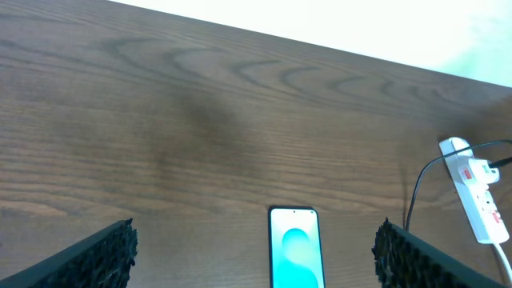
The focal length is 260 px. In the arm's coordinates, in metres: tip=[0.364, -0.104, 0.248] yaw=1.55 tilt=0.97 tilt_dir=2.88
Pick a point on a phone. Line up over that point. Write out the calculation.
Phone: at (294, 227)
Going straight down, the gripper lands at: (185, 263)
Error right in the picture ≈ 0.143 m
Error up in the picture ≈ 0.049 m
Picture right, in the arm's axes = (cos(yaw), sin(yaw)) = (cos(1.55), sin(1.55)) = (0.021, 1.000)
Picture up, in the arm's axes = (-sin(yaw), cos(yaw)) = (-1.000, 0.021)
Move = error right × picture right + error up × picture up = 0.143 × (0.021, 1.000) + 0.049 × (-1.000, 0.021) = (-0.046, 0.144) m
Target = tip + move = (0.364, -0.104) + (-0.046, 0.144) = (0.318, 0.040) m
Length of the move = √((-0.046)² + 0.144²) = 0.151 m
Lined up before moving (within 0.02 m)? 0.151 ≥ 0.02, so no
